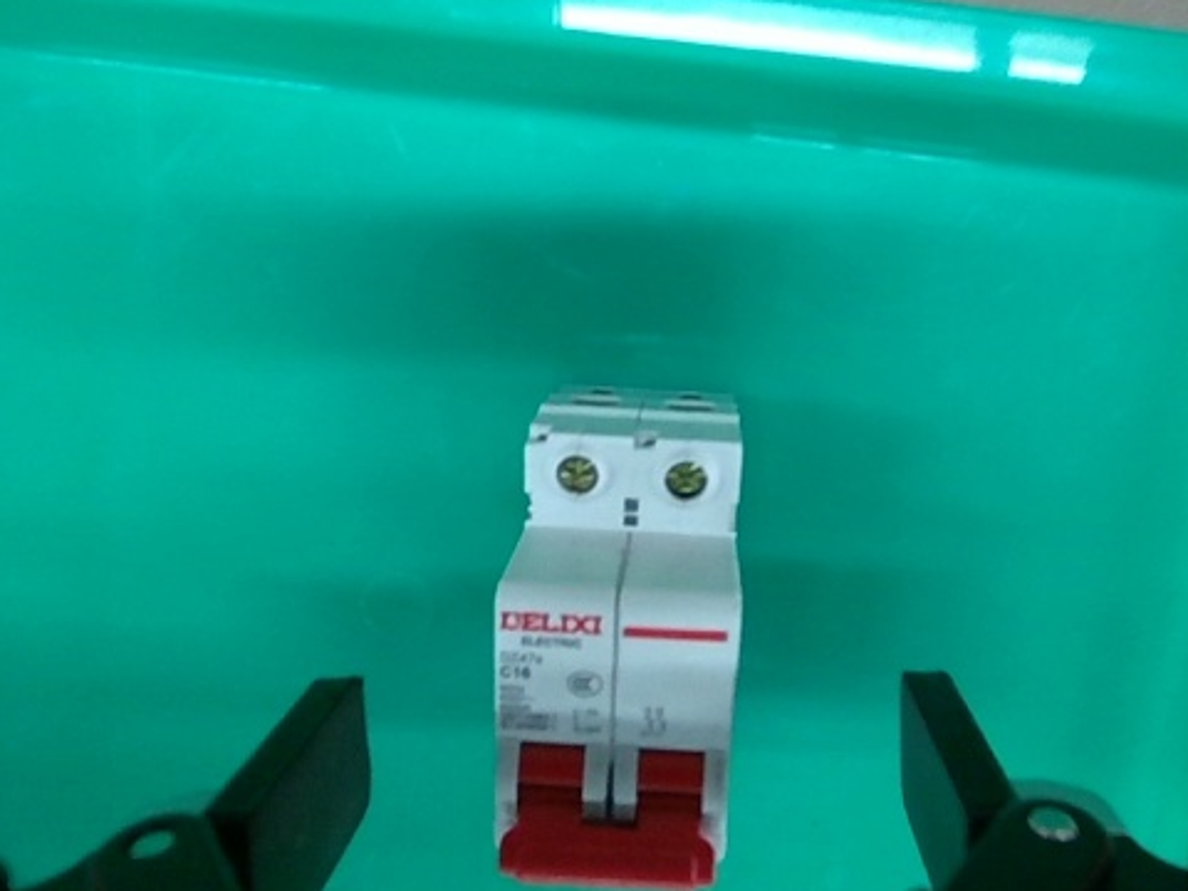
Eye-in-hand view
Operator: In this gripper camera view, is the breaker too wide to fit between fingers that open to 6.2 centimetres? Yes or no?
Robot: No
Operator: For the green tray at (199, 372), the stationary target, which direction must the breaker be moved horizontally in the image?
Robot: Left
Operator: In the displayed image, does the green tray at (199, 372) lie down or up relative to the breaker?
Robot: Up
